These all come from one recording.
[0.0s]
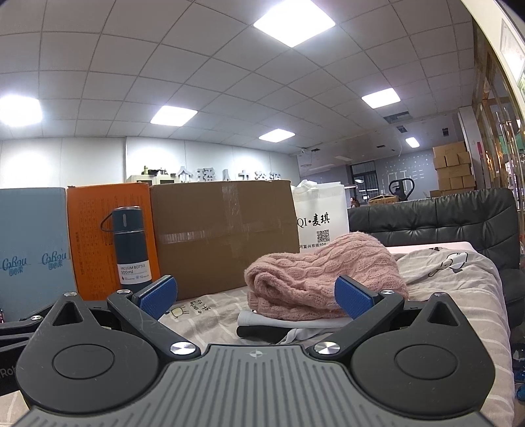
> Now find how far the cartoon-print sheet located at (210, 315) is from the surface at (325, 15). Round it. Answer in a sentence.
My estimate is 8 feet.
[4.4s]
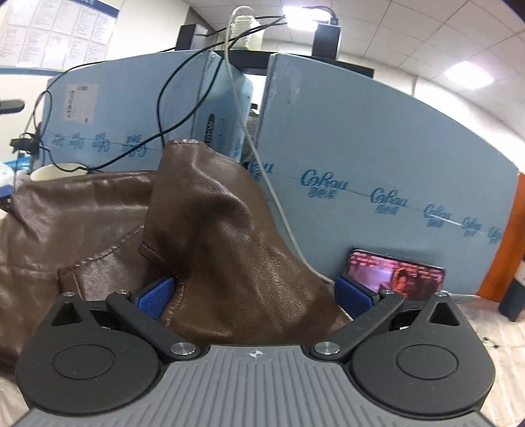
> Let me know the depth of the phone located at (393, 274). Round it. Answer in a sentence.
It's roughly 1 foot from the lens.
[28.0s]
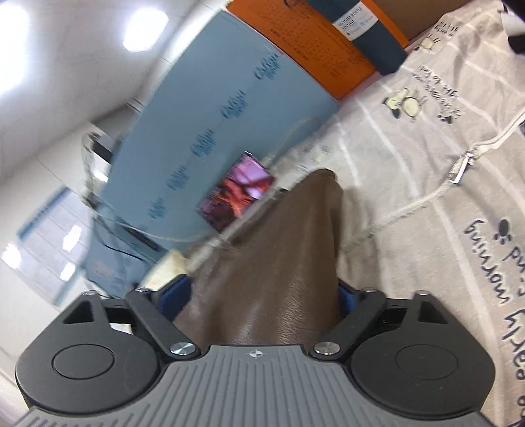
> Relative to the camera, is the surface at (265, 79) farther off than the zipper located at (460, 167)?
yes
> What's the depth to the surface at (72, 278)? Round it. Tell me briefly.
Somewhere near 6 feet.
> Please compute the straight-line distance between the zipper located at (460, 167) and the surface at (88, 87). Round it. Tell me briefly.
Straight line: 12 feet.
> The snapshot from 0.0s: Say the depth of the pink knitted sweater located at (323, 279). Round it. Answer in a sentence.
Its depth is about 1 foot.
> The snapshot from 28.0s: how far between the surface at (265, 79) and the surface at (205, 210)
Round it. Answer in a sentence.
That's roughly 1 foot.
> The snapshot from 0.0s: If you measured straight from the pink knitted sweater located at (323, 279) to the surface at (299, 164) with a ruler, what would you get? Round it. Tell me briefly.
About 20 feet.
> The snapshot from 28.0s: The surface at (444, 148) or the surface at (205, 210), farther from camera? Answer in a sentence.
That would be the surface at (205, 210).
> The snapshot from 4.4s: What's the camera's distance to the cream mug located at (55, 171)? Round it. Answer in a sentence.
The cream mug located at (55, 171) sits about 1 foot away.
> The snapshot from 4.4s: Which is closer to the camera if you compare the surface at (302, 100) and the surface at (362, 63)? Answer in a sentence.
The surface at (302, 100) is closer.
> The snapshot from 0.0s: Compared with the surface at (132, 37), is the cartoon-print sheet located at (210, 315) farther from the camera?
no
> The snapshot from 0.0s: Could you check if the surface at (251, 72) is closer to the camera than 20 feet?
yes
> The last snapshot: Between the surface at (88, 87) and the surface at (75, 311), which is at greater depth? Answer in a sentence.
The surface at (88, 87) lies farther out.
